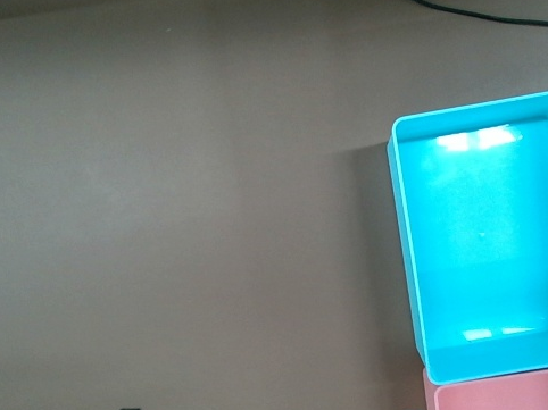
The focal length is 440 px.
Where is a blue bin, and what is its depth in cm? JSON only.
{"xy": [503, 186], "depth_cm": 61.4}
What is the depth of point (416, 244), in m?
0.625
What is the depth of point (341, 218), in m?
0.624
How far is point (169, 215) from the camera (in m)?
0.628
